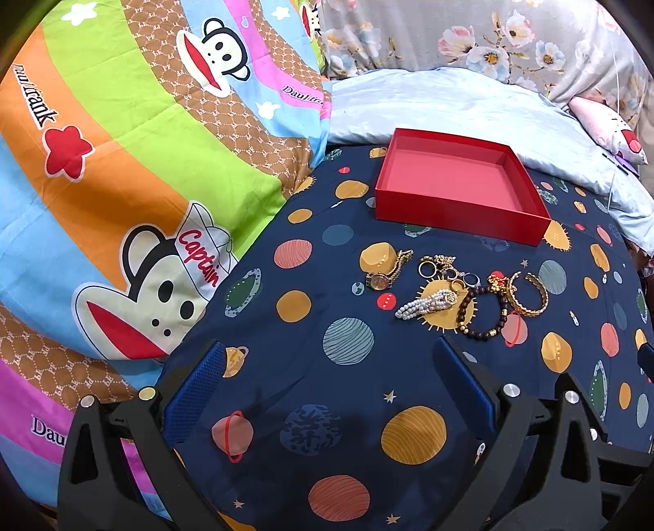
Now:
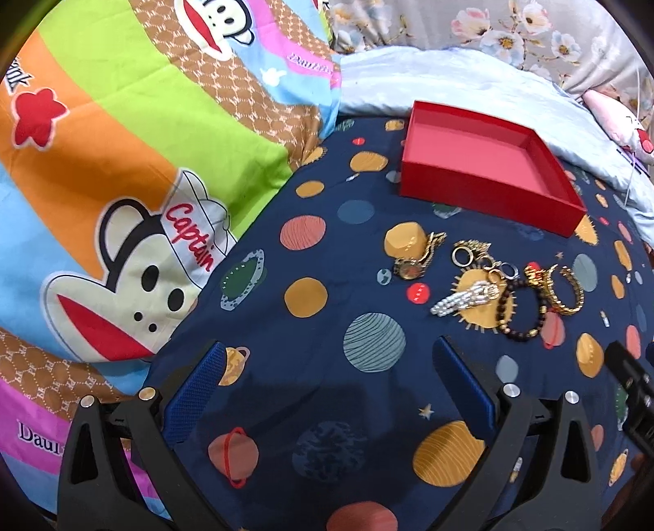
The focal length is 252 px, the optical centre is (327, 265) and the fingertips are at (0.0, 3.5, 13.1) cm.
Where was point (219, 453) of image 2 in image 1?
[221, 433]
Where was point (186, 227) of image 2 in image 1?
[196, 249]
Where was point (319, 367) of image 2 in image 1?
[303, 361]
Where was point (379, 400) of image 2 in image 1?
[351, 387]
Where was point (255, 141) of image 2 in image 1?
[252, 175]
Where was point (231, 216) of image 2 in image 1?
[233, 240]
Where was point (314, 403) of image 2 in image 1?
[299, 390]
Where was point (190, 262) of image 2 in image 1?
[199, 278]
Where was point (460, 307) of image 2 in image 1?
[422, 312]
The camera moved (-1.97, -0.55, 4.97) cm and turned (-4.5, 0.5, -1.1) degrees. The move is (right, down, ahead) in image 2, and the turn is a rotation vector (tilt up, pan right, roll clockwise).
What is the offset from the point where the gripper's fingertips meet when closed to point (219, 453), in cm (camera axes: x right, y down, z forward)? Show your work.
Same point in image 1: (221, 433)
Lens distortion: too large to triangulate
Depth by eye ≈ 13.9 cm
Right of the camera ≈ -8.2 cm
Down from the camera ≈ 14.4 cm
Offset = (right, down, depth) - fingertips = (-8.2, 14.4, 13.9) - (0.0, 3.5, 13.1) = (-8.2, 10.9, 0.8) cm
Would closing now pinch that exact spot? no
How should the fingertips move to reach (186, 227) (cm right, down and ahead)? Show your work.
Same point in image 1: (196, 249)
Lens distortion: too large to triangulate
Depth by eye ≈ 22.4 cm
Right of the camera ≈ -14.2 cm
Down from the camera ≈ -3.8 cm
Offset = (right, down, depth) - fingertips = (-14.2, -3.8, 22.4) - (0.0, 3.5, 13.1) = (-14.2, -7.3, 9.3) cm
Would closing now pinch that exact spot? no
